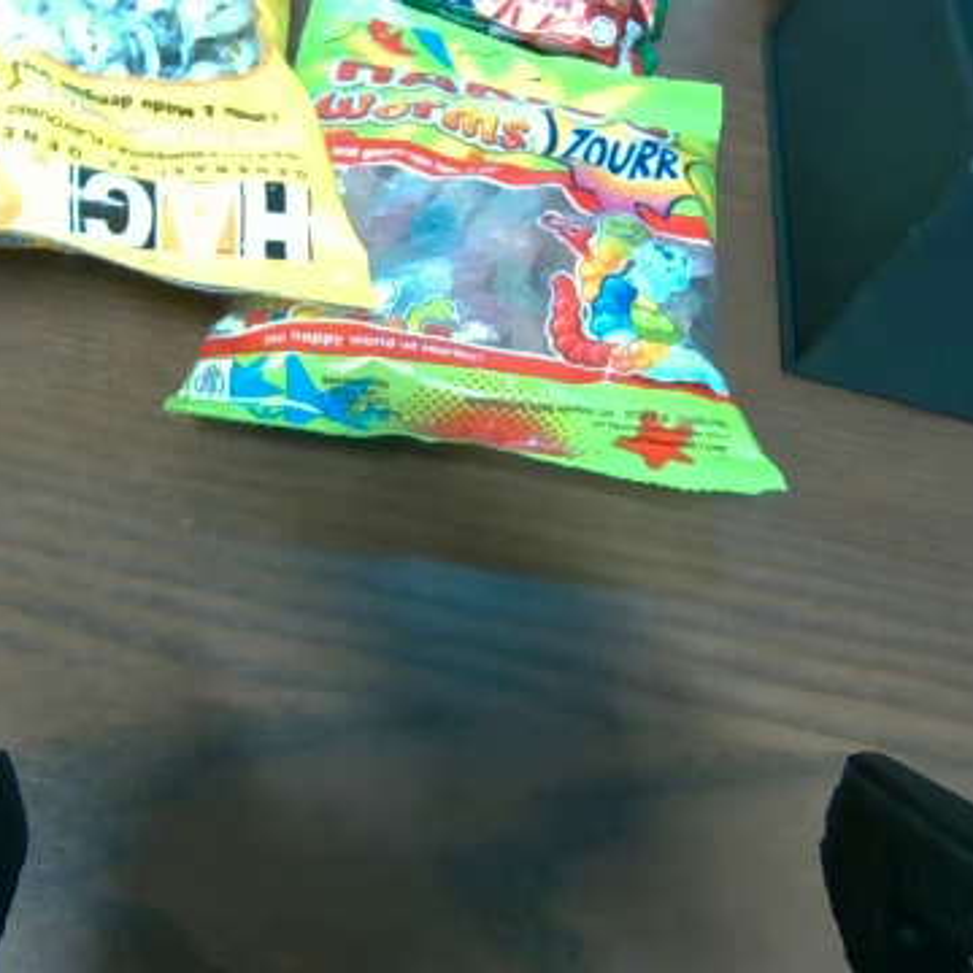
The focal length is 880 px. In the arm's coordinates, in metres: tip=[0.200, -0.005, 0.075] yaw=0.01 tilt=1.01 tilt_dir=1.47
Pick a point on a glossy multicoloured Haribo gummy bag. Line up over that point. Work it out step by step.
Glossy multicoloured Haribo gummy bag: pixel (528, 160)
Where the gripper would land: (330, 893)
Error right in the image ~ 0.043 m
Error up in the image ~ 0.193 m
Image right, in the arm's axes = (cos(yaw), sin(yaw)) = (cos(0.01), sin(0.01)) = (1.000, 0.010)
Image up, in the arm's axes = (-sin(yaw), cos(yaw)) = (-0.010, 1.000)
Move = error right * image right + error up * image up = 0.043 * (1.000, 0.010) + 0.193 * (-0.010, 1.000) = (0.041, 0.193) m
Target = tip + move = (0.200, -0.005) + (0.041, 0.193) = (0.241, 0.188) m
Length of the move = sqrt(0.041**2 + 0.193**2) = 0.197 m
Lined up before the move (within 0.02 m)? 0.197 >= 0.02, so no
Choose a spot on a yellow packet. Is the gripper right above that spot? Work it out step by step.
Yellow packet: pixel (131, 152)
Where the gripper would land: (330, 893)
Error right in the image ~ -0.061 m
Error up in the image ~ 0.157 m
Image right, in the arm's axes = (cos(yaw), sin(yaw)) = (cos(0.01), sin(0.01)) = (1.000, 0.010)
Image up, in the arm's axes = (-sin(yaw), cos(yaw)) = (-0.010, 1.000)
Move = error right * image right + error up * image up = -0.061 * (1.000, 0.010) + 0.157 * (-0.010, 1.000) = (-0.063, 0.156) m
Target = tip + move = (0.200, -0.005) + (-0.063, 0.156) = (0.137, 0.151) m
Length of the move = sqrt((-0.063)**2 + 0.156**2) = 0.168 m
Lined up (within 0.02 m)? 0.168 >= 0.02, so no
